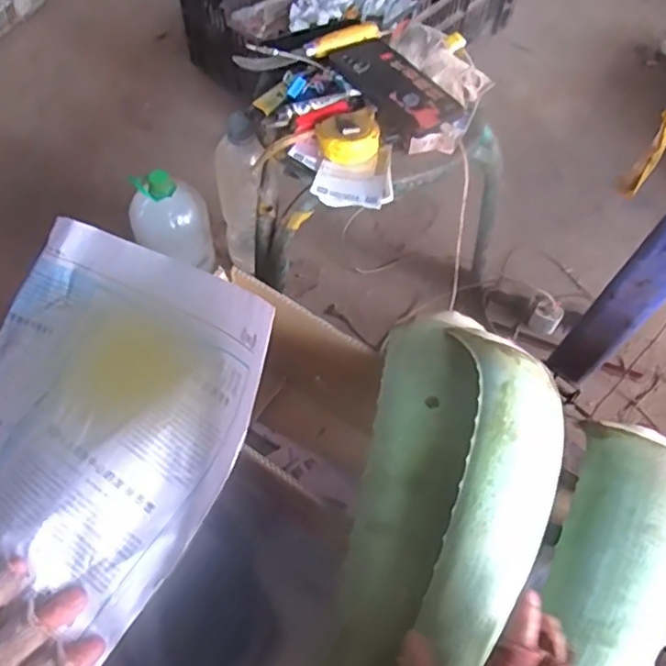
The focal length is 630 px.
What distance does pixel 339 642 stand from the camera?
1.633 ft

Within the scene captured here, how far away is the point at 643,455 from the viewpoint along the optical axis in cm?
55.8

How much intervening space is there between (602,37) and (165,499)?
1.525 metres

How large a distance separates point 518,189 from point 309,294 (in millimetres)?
494

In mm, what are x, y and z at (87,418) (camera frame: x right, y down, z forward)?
(-175, 61, 448)

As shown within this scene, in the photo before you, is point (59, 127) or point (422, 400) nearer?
point (422, 400)

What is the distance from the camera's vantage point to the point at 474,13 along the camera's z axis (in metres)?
1.296

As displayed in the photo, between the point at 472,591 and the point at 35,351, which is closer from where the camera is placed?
the point at 472,591

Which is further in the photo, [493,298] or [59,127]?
[59,127]

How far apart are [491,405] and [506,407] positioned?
1.4 cm

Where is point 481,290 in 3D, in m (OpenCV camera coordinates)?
(0.235, -0.068, 0.995)

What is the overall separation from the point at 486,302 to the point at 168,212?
0.502m

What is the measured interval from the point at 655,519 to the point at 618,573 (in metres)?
0.059

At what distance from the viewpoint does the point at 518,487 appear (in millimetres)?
507

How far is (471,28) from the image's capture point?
132.9cm

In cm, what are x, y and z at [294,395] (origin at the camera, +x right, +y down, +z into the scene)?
(-5.2, 8.3, 82.9)

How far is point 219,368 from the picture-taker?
0.455 metres

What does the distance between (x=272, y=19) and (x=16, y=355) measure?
3.426ft

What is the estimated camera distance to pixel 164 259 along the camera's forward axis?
20.61 inches

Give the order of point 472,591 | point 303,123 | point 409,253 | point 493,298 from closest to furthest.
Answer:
point 472,591 → point 303,123 → point 493,298 → point 409,253

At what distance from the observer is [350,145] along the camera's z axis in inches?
27.23

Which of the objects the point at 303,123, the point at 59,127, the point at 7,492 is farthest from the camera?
the point at 59,127

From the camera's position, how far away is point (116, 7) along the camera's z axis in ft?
4.520
